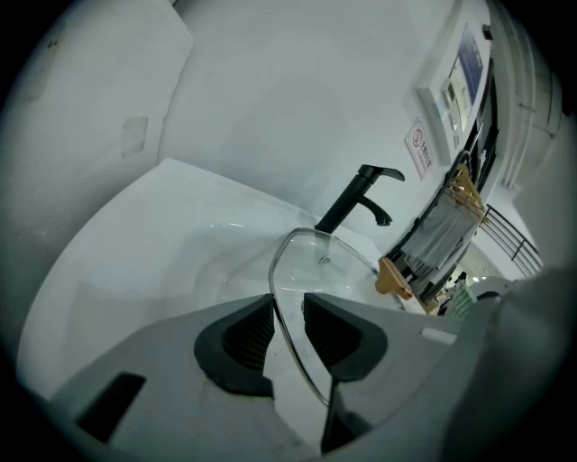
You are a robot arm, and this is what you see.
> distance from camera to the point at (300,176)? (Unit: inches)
Approximately 12.6 inches.
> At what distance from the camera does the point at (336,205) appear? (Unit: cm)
Approximately 28.3 centimetres.
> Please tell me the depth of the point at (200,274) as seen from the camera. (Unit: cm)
Approximately 13.0 centimetres.
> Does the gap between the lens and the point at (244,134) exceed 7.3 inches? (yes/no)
Yes.
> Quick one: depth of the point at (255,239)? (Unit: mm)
Approximately 197 millimetres.
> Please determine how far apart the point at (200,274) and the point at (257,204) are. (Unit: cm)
Approximately 15.4 centimetres.
